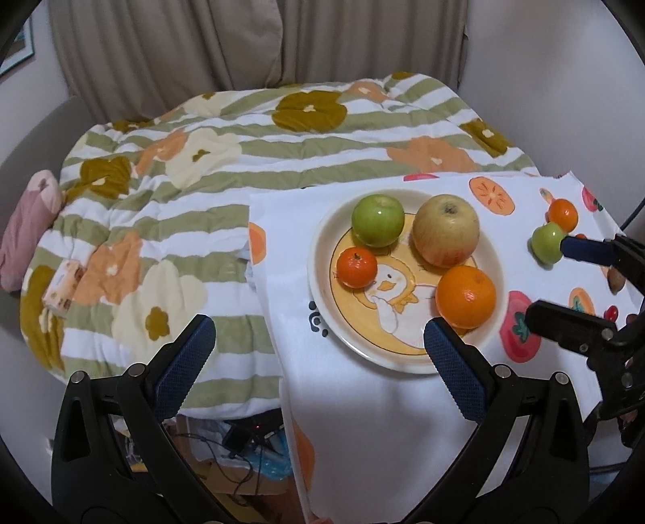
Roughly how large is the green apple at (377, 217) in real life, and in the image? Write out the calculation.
Actual size ≈ 5.1 cm
Opposite edges: (377, 194), (377, 247)
Size in pixels = 247 − 194 = 53 px
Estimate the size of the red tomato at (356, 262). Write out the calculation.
Actual size ≈ 3.5 cm
Opposite edges: (356, 247), (356, 288)
Size in pixels = 288 − 247 = 41 px
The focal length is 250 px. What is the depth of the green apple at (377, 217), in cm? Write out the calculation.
Depth = focal length × actual size / size in pixels = 250 × 5.1 / 53 = 24.1 cm
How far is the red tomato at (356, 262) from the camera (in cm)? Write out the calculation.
Depth = focal length × actual size / size in pixels = 250 × 3.5 / 41 = 21.3 cm
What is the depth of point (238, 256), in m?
0.486
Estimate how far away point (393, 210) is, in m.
0.223
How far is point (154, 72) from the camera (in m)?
0.770
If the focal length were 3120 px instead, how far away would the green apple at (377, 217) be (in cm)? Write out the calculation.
Depth = focal length × actual size / size in pixels = 3120 × 5.1 / 53 = 300.2 cm
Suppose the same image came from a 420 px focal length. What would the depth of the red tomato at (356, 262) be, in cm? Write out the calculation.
Depth = focal length × actual size / size in pixels = 420 × 3.5 / 41 = 35.9 cm
